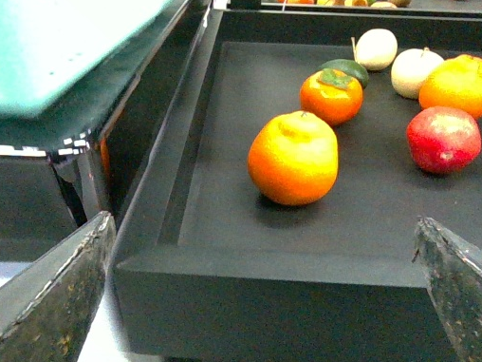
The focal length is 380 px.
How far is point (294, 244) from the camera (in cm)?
33.5
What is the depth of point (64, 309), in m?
0.076
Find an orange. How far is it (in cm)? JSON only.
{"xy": [292, 157], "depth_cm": 34.6}
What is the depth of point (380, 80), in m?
0.708
